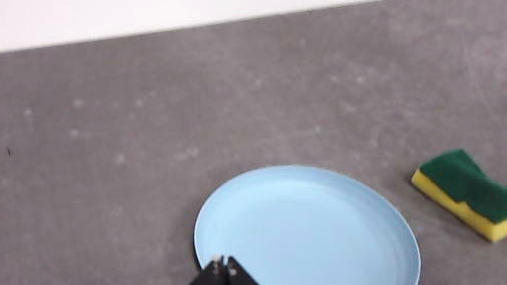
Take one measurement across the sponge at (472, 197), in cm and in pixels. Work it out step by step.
Real size ≈ 5.0 cm
Opposite edges: (459, 219), (486, 176)
Apparent size = √((486 − 459)² + (219 − 176)²) = 51 px
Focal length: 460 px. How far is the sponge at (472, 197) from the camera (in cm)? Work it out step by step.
Distance = focal length × real size ÷ apparent size = 460 × 5.0 ÷ 51 = 45.1 cm
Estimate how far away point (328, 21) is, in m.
0.876
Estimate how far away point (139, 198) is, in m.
0.491
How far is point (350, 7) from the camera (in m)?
0.937
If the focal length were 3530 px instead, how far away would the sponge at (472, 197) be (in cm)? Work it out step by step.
Distance = focal length × real size ÷ apparent size = 3530 × 5.0 ÷ 51 = 346.1 cm
